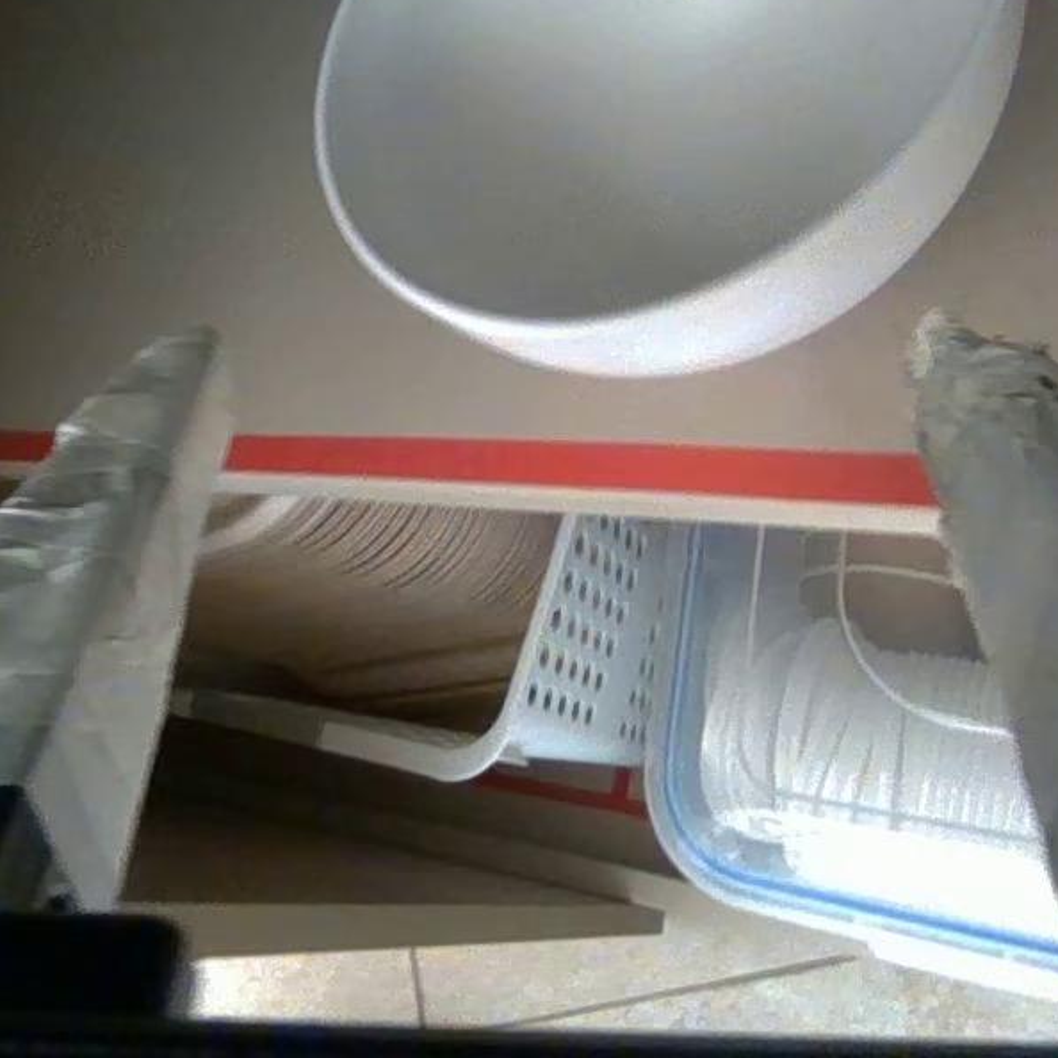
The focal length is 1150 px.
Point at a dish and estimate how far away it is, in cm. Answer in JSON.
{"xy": [670, 79], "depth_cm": 21.6}
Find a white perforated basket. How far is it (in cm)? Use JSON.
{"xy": [592, 633], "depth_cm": 51.0}
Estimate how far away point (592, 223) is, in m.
0.207
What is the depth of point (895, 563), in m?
0.405
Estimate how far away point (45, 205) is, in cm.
34.2
